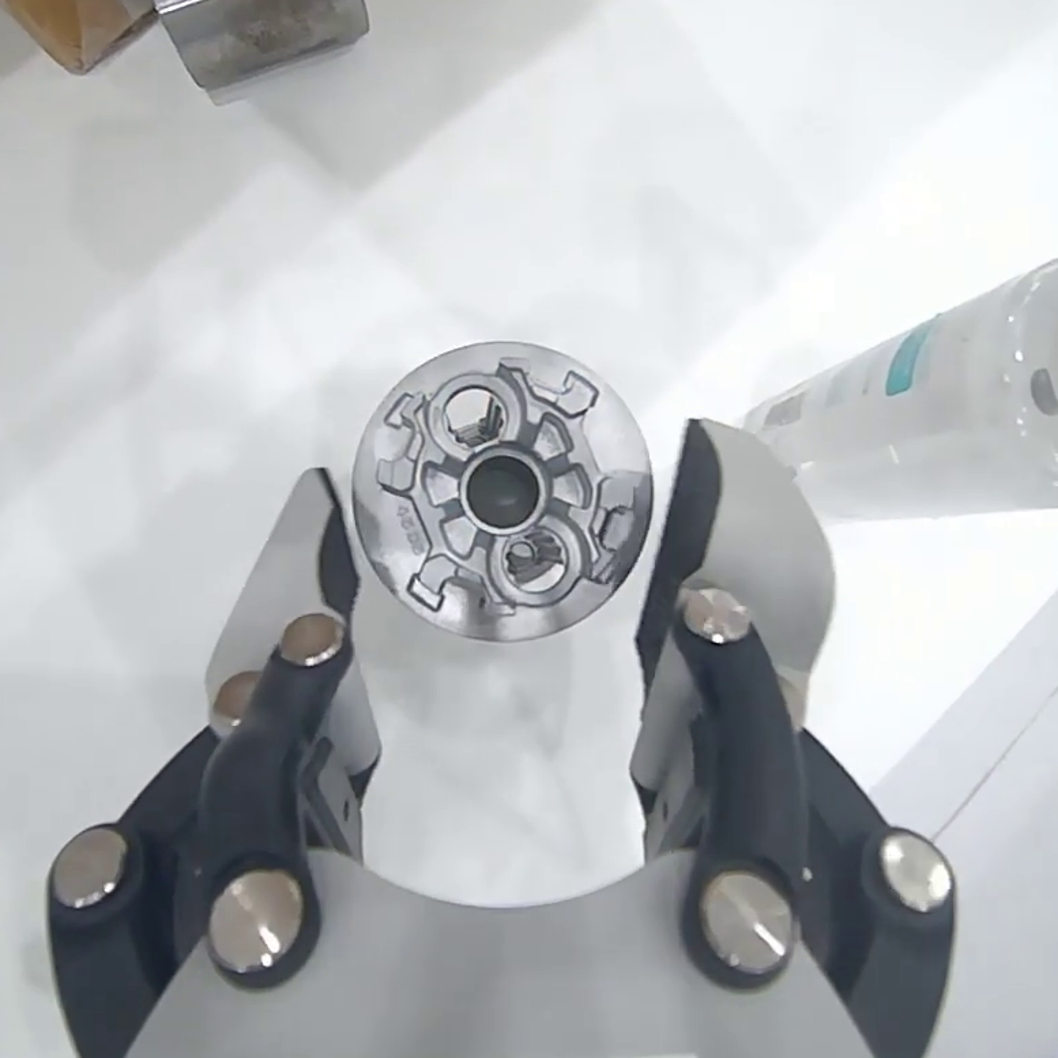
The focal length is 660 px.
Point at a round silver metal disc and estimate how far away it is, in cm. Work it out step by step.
Position in the image: (500, 474)
Opposite edges: (359, 443), (642, 538)
Size in pixels = sqrt((642 - 359)**2 + (538 - 443)**2) = 299 px
Real size ~ 5.3 cm
Depth = focal length * real size / size in pixels = 660 * 5.3 / 299 = 11.7 cm
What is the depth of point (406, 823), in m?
0.174
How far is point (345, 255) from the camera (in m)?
0.186
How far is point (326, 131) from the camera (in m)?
0.189
